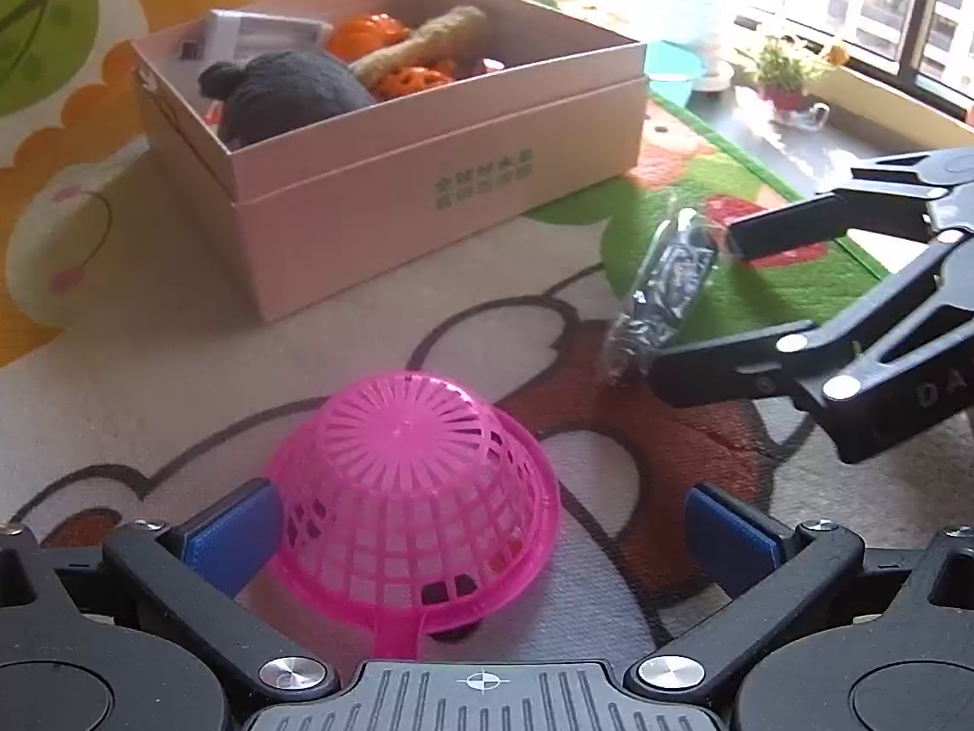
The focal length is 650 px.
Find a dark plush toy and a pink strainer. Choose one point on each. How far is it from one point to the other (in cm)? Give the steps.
Dark plush toy: pixel (280, 90), depth ≈ 22.3 cm
Pink strainer: pixel (419, 501), depth ≈ 12.4 cm
Offset across the image ≈ 13.9 cm
Depth offset = 22.3 - 12.4 = 9.9 cm
Distance = √(offset across the image² + depth offset²) = √(13.9² + 9.9²) = 17.1 cm
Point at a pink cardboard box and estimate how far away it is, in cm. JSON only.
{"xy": [323, 206], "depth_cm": 20.9}
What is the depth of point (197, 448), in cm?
18.5
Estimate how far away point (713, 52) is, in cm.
165.5
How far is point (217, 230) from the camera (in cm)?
23.1
